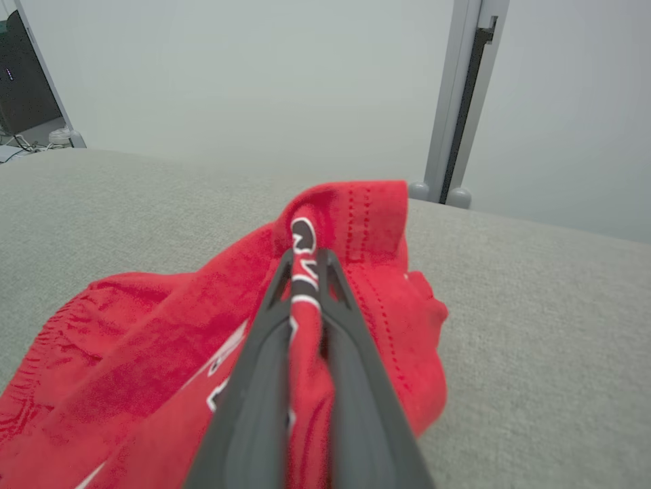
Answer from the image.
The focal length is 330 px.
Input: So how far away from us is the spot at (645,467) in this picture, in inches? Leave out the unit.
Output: 5.4
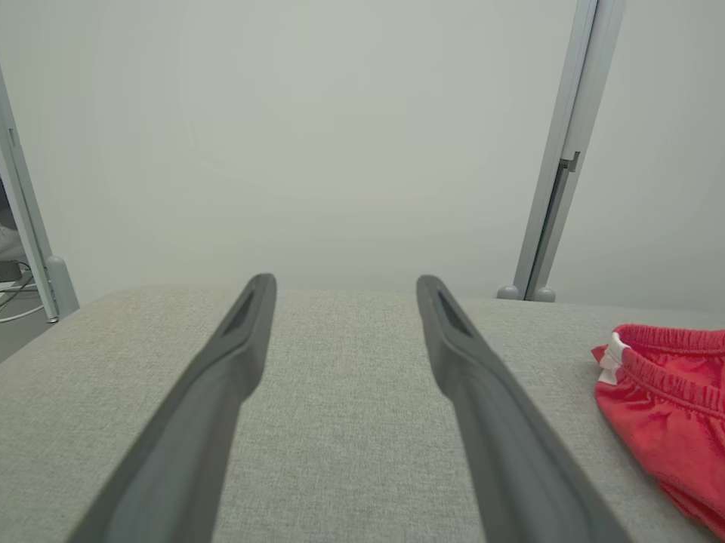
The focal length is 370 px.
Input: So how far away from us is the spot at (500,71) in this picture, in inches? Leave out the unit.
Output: 22.6
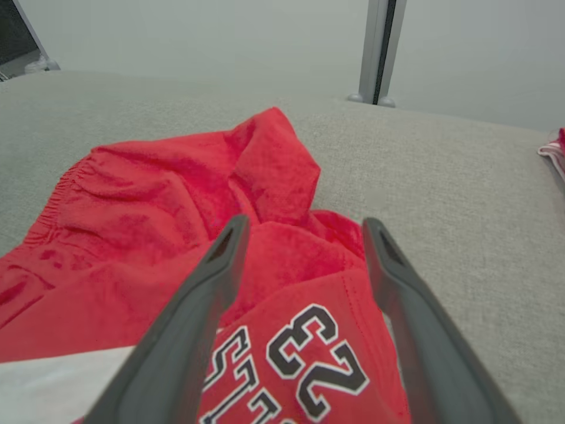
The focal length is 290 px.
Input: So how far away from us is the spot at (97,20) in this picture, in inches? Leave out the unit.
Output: 29.8
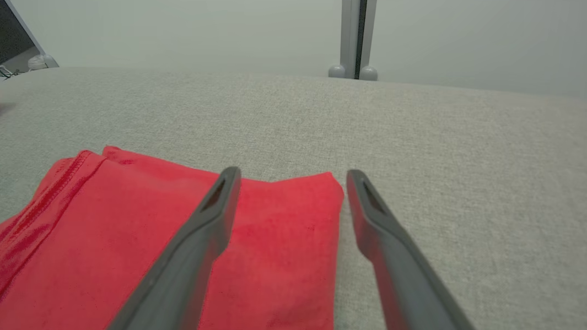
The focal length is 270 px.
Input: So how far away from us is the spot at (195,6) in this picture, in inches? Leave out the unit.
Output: 23.7
